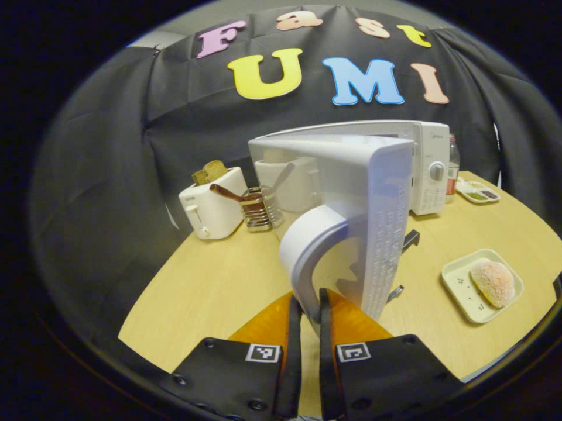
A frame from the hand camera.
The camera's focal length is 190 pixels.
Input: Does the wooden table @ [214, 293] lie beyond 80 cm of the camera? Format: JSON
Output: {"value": false}
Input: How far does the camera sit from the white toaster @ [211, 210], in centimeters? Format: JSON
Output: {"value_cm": 46.8}
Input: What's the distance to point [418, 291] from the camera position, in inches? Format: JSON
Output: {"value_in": 8.3}
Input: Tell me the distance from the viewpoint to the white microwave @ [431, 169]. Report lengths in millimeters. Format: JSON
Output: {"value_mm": 299}
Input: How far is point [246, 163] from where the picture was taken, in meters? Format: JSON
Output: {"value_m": 0.807}
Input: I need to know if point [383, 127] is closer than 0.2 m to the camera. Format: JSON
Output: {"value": false}
